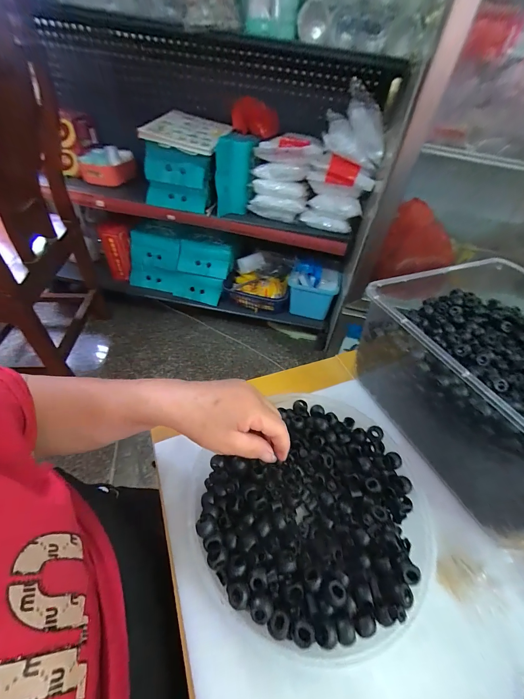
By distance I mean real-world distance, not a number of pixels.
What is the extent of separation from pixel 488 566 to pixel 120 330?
1381mm

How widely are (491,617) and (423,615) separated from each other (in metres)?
0.058

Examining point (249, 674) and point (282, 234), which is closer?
point (249, 674)

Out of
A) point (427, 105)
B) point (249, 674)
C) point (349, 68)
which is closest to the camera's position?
point (249, 674)

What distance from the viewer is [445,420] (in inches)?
12.33

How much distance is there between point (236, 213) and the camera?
1.094 meters

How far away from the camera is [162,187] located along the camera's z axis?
3.617ft

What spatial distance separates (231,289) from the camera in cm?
110.6

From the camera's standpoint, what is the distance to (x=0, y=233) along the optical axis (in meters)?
1.086

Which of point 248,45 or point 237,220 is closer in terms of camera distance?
point 237,220

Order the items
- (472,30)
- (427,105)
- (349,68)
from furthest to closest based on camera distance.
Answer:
(349,68) → (472,30) → (427,105)

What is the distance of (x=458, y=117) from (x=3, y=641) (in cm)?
153.9

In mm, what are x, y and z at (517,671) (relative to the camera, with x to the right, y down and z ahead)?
(206, 259, 232)

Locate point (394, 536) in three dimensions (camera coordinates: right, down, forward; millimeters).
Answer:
(123, 173, 266)

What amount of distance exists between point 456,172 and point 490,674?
4.265ft

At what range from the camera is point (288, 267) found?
115.7cm

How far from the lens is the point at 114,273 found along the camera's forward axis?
1.323 metres

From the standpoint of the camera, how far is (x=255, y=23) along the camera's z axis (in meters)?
1.062

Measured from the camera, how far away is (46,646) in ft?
0.485

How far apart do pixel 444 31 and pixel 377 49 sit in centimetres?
54.1

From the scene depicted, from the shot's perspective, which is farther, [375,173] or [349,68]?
[349,68]

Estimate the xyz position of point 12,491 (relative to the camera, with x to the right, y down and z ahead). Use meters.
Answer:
(-0.161, 0.091, 0.185)

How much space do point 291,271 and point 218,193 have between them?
1.289 feet
